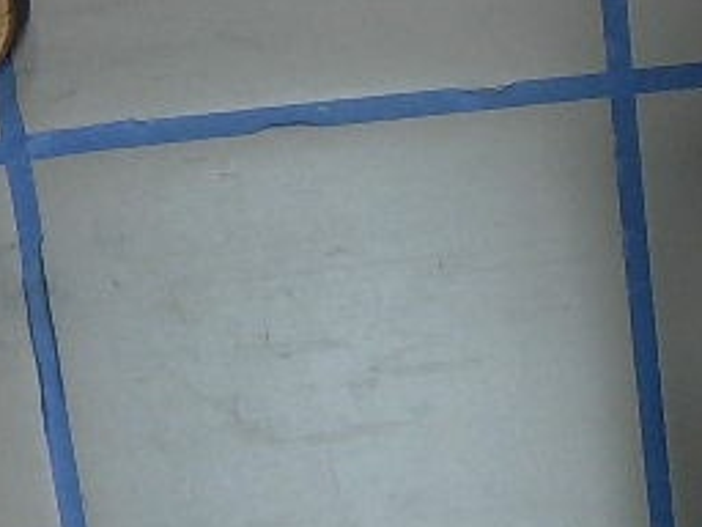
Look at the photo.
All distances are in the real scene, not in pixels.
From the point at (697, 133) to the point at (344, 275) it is 6.0 inches.
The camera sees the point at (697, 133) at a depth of 19.2 inches.
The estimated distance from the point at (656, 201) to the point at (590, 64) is 2.4 inches.
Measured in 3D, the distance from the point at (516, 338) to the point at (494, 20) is 5.0 inches.
